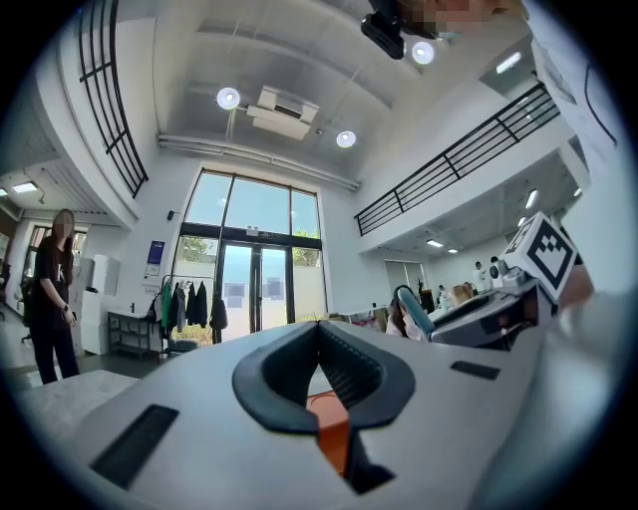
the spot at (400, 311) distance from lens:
115 centimeters.
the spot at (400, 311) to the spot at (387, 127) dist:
521 centimeters.
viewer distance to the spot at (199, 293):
215 centimeters.
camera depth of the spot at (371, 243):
414 centimeters.
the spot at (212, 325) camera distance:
216 centimeters.
